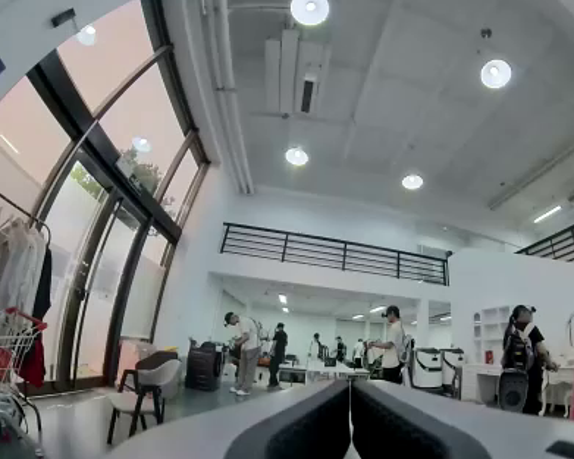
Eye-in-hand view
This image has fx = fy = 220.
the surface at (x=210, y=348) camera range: 350.8 cm
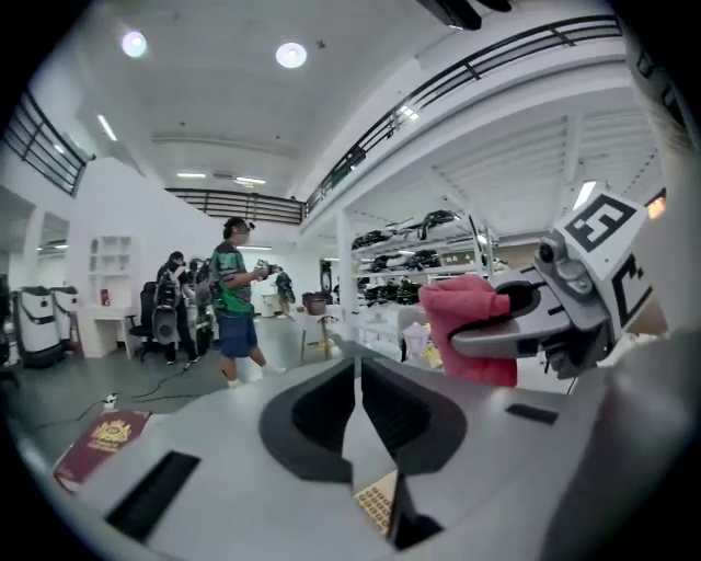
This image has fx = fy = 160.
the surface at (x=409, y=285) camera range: 219.4 cm
